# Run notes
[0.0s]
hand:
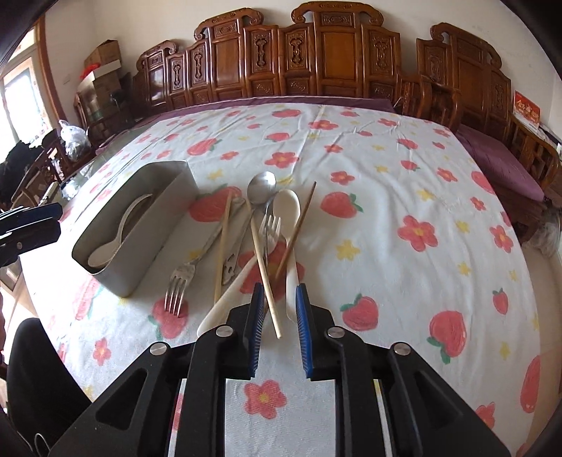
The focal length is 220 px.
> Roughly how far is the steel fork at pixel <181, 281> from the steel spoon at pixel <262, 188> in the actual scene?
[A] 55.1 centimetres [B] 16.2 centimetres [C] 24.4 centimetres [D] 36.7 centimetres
B
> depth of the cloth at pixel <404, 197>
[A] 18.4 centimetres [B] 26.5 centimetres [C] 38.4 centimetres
B
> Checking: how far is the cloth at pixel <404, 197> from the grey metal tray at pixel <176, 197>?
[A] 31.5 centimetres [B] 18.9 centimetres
A
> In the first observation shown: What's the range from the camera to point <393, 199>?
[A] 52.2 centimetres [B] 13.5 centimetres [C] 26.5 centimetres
C
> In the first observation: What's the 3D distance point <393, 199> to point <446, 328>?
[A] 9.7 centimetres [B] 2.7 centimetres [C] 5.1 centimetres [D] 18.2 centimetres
D
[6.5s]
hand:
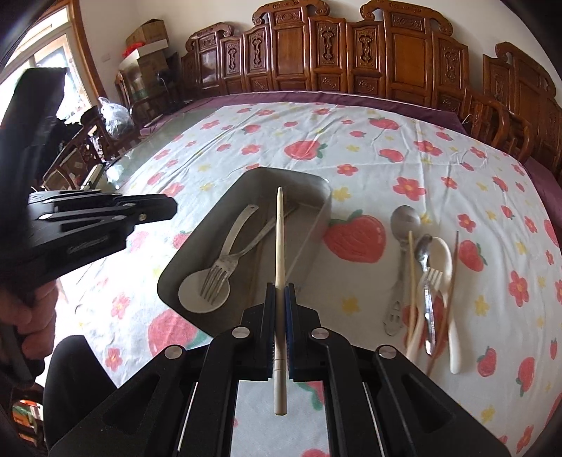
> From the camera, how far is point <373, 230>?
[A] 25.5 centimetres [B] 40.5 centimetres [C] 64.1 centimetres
A
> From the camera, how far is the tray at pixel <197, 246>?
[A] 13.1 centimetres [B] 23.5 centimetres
B
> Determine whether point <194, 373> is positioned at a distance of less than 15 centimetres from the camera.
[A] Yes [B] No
A
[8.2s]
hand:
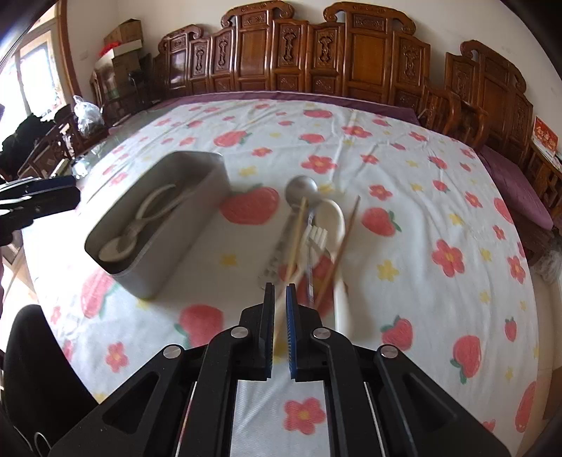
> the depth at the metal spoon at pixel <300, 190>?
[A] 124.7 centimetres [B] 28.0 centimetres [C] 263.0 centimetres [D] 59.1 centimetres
B
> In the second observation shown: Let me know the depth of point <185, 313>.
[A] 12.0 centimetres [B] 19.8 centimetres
B
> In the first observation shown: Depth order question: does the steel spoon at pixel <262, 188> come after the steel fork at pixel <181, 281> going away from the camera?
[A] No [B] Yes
B
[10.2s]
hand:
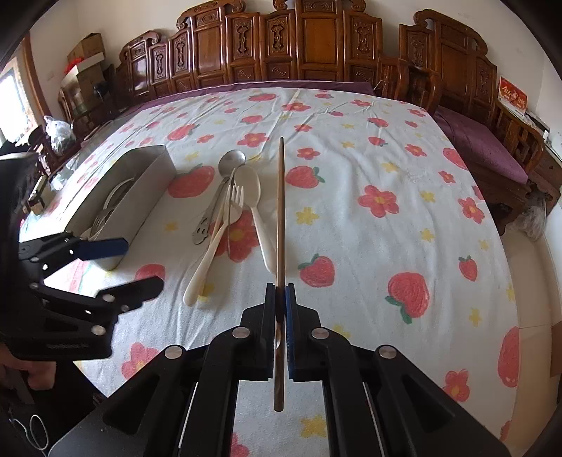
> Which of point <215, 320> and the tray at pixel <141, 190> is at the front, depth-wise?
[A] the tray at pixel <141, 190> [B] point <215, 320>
B
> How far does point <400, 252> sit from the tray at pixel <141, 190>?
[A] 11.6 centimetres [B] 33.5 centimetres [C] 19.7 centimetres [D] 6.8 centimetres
B
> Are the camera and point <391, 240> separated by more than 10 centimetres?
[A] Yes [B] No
A
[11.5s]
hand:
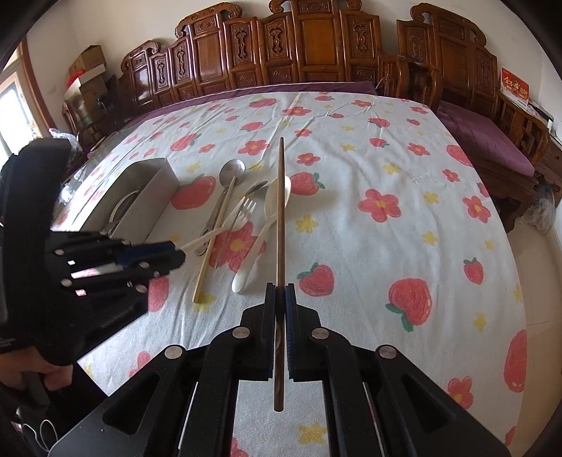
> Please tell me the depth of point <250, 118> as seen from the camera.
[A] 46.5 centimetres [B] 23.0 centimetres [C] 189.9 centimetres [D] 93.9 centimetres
A
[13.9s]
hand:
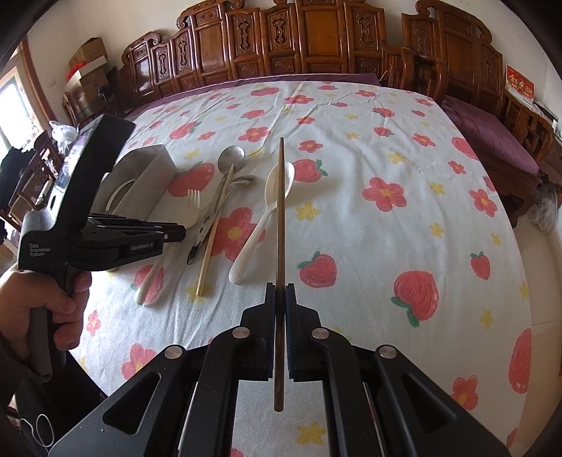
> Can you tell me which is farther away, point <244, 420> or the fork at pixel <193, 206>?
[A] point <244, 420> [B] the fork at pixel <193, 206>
B
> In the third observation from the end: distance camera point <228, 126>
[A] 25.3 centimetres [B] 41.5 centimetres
B
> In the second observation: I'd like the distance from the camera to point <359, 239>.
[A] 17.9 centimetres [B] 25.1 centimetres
B
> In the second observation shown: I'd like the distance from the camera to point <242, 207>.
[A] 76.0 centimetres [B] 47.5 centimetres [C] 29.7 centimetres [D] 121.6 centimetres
C
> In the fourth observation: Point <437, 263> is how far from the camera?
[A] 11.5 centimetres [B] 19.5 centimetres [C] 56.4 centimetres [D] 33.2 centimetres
B
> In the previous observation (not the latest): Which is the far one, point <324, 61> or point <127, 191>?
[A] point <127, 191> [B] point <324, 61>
B
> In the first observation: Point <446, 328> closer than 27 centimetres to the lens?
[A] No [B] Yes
B
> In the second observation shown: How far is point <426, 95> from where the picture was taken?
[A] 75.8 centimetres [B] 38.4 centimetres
A
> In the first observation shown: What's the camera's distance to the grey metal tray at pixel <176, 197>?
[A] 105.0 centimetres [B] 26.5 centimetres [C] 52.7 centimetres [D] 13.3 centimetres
B
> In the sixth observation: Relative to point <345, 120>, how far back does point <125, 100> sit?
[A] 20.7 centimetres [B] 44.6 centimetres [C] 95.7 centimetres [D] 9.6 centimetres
C
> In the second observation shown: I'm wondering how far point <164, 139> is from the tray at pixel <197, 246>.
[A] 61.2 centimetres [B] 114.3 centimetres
A
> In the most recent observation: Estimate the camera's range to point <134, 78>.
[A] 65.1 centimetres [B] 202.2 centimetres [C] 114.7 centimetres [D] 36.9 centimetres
C
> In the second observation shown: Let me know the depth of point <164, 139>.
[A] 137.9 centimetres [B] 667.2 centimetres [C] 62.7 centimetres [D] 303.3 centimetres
C
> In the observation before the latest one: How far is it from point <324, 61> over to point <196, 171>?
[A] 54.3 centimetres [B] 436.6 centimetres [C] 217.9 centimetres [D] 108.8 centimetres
D
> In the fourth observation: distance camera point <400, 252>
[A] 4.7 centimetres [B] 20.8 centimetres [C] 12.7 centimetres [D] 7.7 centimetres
B
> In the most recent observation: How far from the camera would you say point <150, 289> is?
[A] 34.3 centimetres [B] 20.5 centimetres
B
